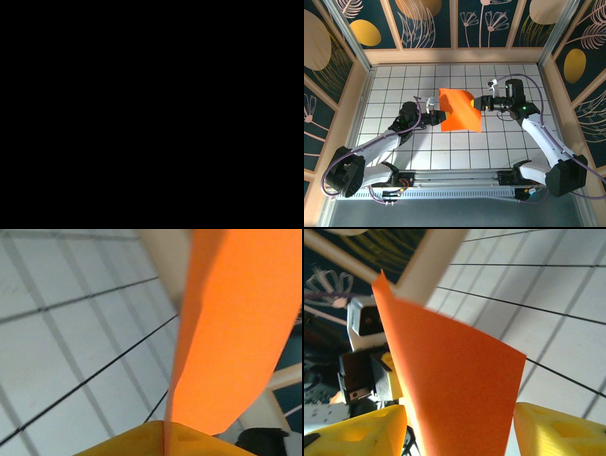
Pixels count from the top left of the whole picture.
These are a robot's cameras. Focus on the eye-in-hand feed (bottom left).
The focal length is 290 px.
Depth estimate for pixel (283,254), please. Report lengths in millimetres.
107 millimeters
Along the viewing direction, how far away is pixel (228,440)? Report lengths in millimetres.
685 millimeters
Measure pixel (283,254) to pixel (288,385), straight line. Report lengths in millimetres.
682 millimeters
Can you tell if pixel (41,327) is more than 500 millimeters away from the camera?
no
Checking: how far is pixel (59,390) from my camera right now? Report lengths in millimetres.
325 millimeters
